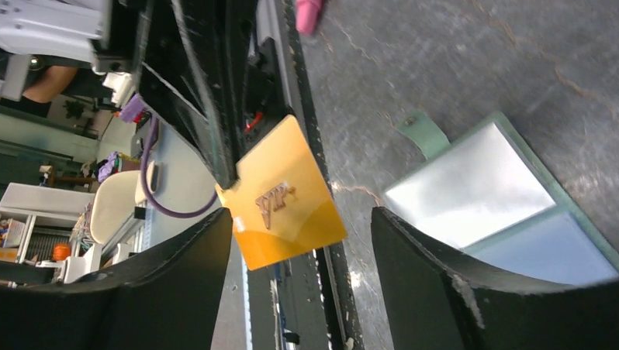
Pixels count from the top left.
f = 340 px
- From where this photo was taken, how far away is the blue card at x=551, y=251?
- Depth: 18.4 centimeters.
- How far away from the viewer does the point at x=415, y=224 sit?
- The point at x=415, y=224 sits about 24.0 centimeters away.
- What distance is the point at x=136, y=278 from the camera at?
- Around 7.1 centimeters.
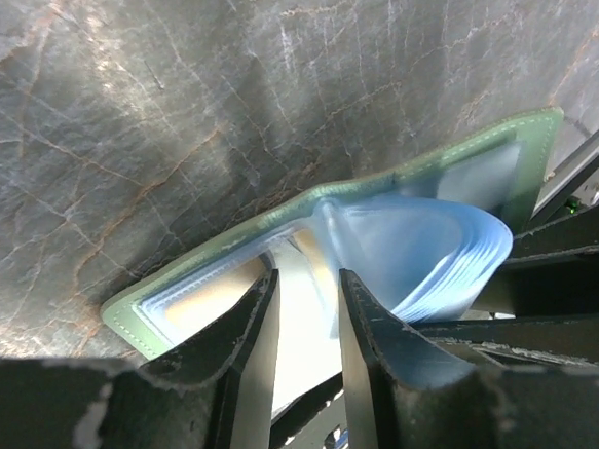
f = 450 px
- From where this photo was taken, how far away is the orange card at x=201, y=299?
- Depth: 15.5 centimeters.
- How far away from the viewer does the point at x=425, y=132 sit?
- The point at x=425, y=132 sits about 20.8 centimeters away.
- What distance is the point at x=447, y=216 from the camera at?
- Around 14.4 centimeters.
